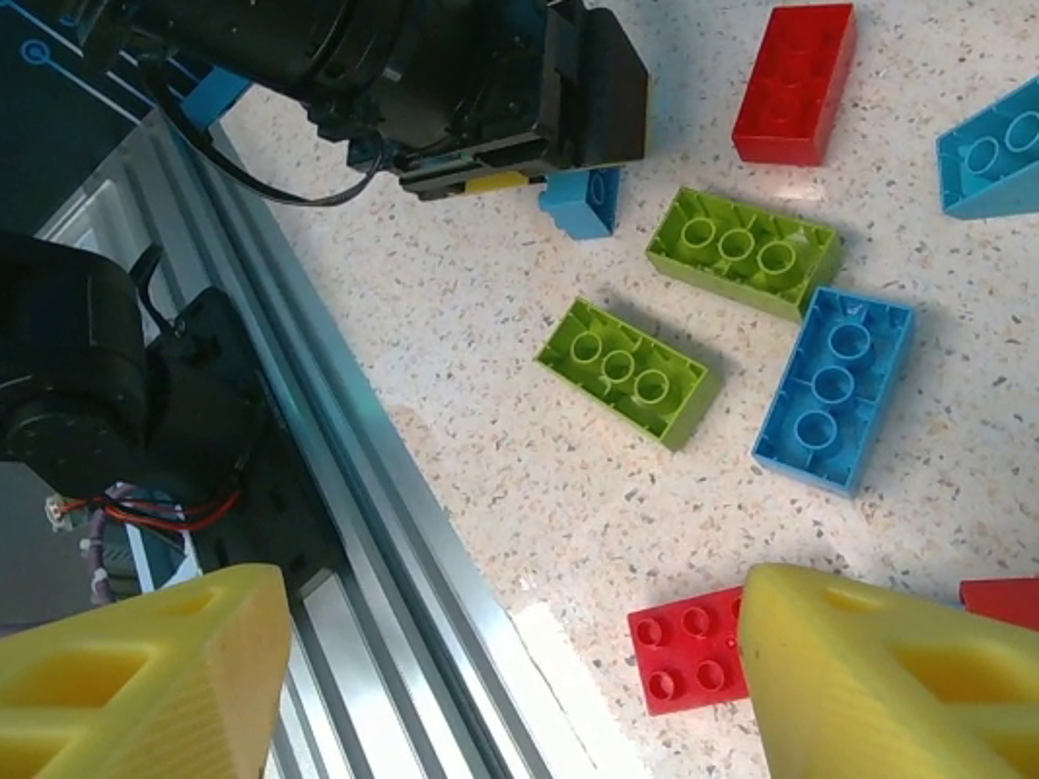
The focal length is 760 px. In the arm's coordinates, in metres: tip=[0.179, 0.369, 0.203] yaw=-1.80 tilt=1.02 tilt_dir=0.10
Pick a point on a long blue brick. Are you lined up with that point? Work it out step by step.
Long blue brick: at (851, 351)
Going straight down, the gripper lands at: (788, 667)
Offset right in the image ≈ 0.039 m
Offset up in the image ≈ 0.095 m
Image right, in the arm's axes = (cos(yaw), sin(yaw)) = (cos(-1.80), sin(-1.80)) = (-0.227, -0.974)
Image up, in the arm's axes = (-sin(yaw), cos(yaw)) = (0.974, -0.227)
Move = offset right · image right + offset up · image up = 0.039 · (-0.227, -0.974) + 0.095 · (0.974, -0.227) = (0.084, -0.060) m
New position = tip + move = (0.179, 0.369) + (0.084, -0.060) = (0.263, 0.309) m
Length of the move = √(0.084² + (-0.060)²) = 0.103 m
Lined up (within 0.02 m)? 0.103 ≥ 0.02, so no
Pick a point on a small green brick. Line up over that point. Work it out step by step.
Small green brick: at (759, 258)
Going straight down, the gripper lands at: (788, 667)
Offset right in the image ≈ 0.017 m (as if seen from straight overhead; perspective puts the point's pixel left of the landing spot)
Offset up in the image ≈ 0.134 m
Image right, in the arm's axes = (cos(yaw), sin(yaw)) = (cos(-1.80), sin(-1.80)) = (-0.227, -0.974)
Image up, in the arm's axes = (-sin(yaw), cos(yaw)) = (0.974, -0.227)
Move = offset right · image right + offset up · image up = 0.017 · (-0.227, -0.974) + 0.134 · (0.974, -0.227) = (0.127, -0.047) m
New position = tip + move = (0.179, 0.369) + (0.127, -0.047) = (0.306, 0.322) m
Length of the move = √(0.127² + (-0.047)²) = 0.135 m
Lined up before the move (within 0.02 m)? 0.135 ≥ 0.02, so no
